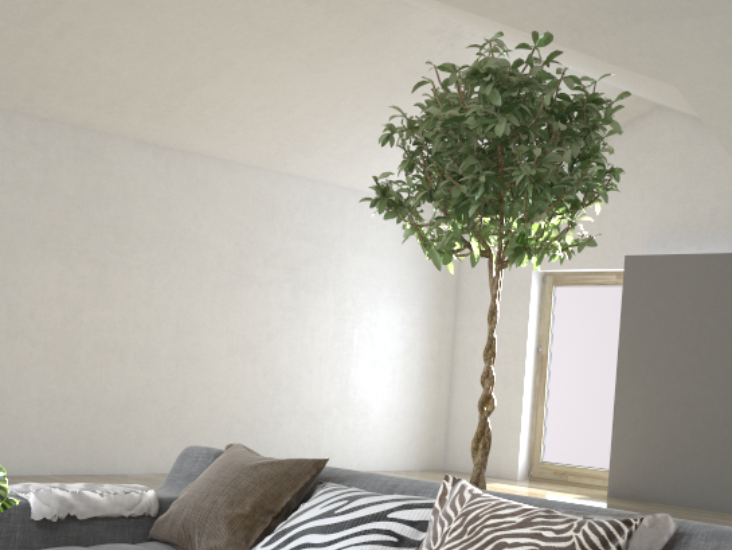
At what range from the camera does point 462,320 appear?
12831 mm

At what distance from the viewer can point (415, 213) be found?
3810 mm

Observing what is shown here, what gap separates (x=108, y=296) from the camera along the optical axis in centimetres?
979

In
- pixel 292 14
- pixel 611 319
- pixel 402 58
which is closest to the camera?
pixel 292 14

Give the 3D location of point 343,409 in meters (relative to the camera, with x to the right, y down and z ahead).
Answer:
(-0.23, 1.33, 11.68)

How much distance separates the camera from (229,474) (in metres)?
3.47

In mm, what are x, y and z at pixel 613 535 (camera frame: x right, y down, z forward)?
(520, 547, 2461)

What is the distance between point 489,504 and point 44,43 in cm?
669

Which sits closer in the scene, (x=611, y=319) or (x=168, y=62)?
(x=168, y=62)

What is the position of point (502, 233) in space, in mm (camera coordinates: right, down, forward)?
(409, -121, 3590)

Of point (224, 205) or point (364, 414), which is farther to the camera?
point (364, 414)

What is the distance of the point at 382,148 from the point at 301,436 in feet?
9.17

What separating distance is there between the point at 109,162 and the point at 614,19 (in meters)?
4.66

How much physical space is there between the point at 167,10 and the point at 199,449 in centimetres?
513

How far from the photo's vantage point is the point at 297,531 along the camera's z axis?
3.07 metres

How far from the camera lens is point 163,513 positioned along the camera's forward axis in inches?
145

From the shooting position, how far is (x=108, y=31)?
8.51m

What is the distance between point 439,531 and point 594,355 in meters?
9.43

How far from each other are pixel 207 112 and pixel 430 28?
6.32 ft

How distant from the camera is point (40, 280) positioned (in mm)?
9357

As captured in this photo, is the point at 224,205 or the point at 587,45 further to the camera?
the point at 224,205

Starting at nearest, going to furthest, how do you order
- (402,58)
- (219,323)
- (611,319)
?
(402,58)
(219,323)
(611,319)

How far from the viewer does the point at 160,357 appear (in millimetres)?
10146
